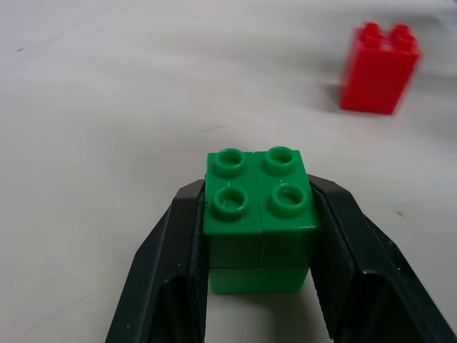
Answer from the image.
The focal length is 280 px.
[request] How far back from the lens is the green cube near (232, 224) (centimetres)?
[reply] 7.3 centimetres or so.
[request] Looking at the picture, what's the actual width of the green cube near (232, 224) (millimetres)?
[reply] Roughly 15 millimetres.
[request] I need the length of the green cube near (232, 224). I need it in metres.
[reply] Roughly 0.036 metres at its longest.
